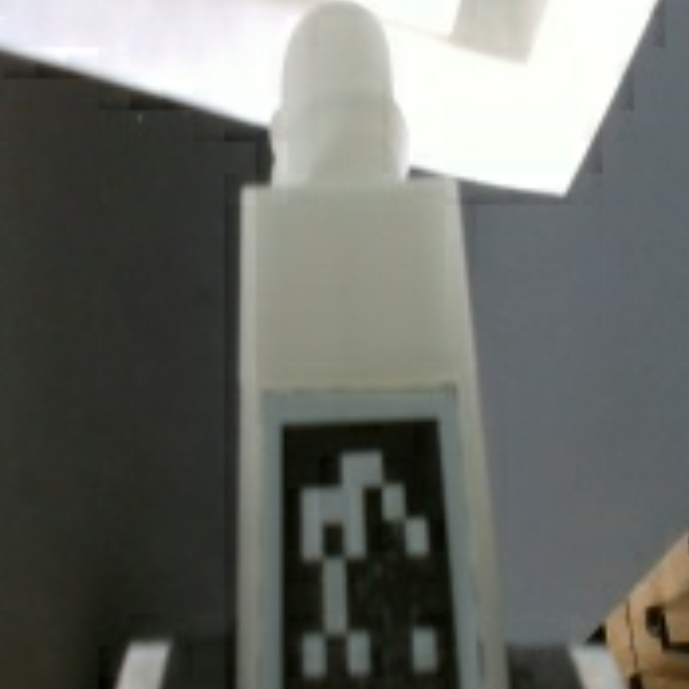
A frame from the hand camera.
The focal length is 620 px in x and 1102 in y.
Of the point at <635, 379> and the point at <431, 159>, the more remote from the camera is the point at <635, 379>.
The picture puts the point at <631, 364> at a depth of 24 cm.
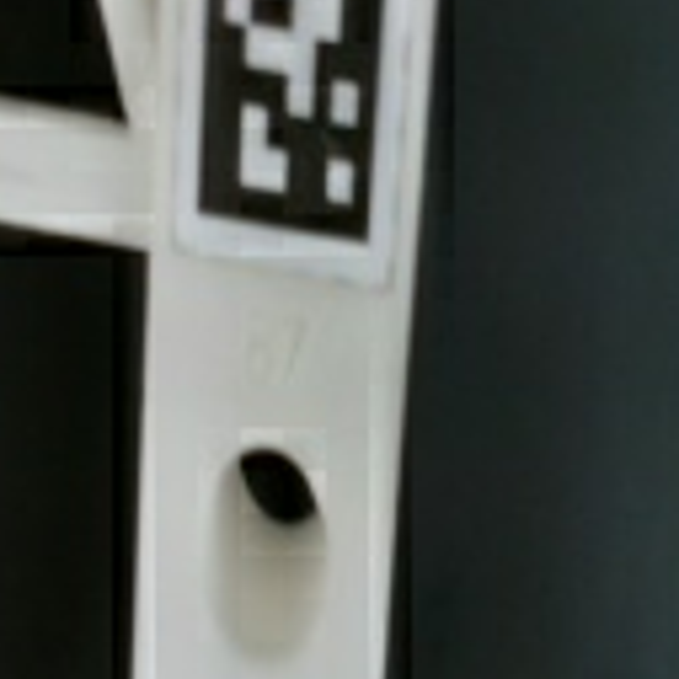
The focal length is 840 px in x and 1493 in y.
Of the point at <441, 318> and the tag at <291, 56>, the more remote from the camera is the point at <441, 318>.
The picture puts the point at <93, 200> at a depth of 11 cm.
